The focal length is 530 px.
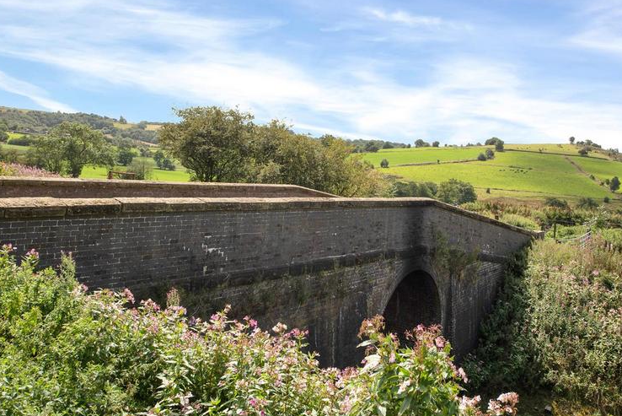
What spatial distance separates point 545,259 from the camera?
51.5 ft

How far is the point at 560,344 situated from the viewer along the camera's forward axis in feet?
41.4

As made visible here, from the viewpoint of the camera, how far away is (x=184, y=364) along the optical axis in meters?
4.14

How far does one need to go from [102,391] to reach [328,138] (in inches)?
1027

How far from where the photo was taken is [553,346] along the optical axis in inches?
498

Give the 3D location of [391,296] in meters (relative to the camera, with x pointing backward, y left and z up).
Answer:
(-11.94, -1.80, -1.97)

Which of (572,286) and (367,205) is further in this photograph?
(572,286)

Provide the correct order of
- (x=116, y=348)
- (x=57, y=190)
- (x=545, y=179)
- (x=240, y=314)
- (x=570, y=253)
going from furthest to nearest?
(x=545, y=179), (x=570, y=253), (x=57, y=190), (x=240, y=314), (x=116, y=348)

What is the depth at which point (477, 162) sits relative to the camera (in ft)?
193

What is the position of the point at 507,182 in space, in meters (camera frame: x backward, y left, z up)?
(-50.18, -18.85, 2.43)

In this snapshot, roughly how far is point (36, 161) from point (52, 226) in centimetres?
3219

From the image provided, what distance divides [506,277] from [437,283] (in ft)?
14.8

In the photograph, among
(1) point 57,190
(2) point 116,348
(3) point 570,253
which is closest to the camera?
(2) point 116,348

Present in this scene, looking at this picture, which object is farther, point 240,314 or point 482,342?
point 482,342

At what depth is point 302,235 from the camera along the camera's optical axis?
28.1 ft

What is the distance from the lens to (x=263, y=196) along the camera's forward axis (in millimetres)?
13805

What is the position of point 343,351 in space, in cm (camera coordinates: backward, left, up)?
(-943, -57, -249)

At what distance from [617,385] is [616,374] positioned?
27 centimetres

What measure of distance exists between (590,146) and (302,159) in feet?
190

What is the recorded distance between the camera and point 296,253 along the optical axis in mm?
8461

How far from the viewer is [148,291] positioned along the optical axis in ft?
20.8

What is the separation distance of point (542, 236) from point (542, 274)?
5.55m

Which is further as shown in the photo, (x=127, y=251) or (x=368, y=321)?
(x=127, y=251)
